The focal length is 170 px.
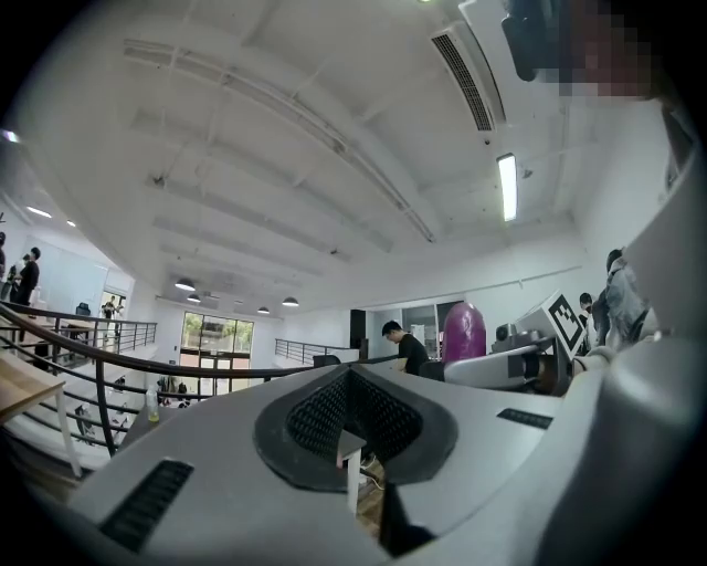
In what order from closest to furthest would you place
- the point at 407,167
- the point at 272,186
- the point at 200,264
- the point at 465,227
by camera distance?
1. the point at 407,167
2. the point at 272,186
3. the point at 465,227
4. the point at 200,264

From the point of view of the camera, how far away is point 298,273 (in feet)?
17.111

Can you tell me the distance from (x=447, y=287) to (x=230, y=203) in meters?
4.390

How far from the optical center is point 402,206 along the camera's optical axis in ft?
7.614

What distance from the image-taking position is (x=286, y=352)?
6084 mm

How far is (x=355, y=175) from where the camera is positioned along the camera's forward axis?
206.4cm

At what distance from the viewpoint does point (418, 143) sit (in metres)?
1.448

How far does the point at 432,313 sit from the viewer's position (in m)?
4.277

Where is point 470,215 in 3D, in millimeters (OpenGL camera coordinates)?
(2102, 1121, -2381)

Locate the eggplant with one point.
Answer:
[464,332]

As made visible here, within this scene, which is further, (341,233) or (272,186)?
(341,233)

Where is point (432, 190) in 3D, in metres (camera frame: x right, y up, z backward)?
(1.218, 1.294, -2.082)

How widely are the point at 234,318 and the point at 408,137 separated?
767.6 centimetres

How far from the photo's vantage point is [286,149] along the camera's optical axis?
5.498 feet

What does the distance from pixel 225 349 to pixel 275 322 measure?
2.423 metres

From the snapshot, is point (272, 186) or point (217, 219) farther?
point (217, 219)

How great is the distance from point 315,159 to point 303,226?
66.20 inches

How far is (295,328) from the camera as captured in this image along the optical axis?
20.467 feet
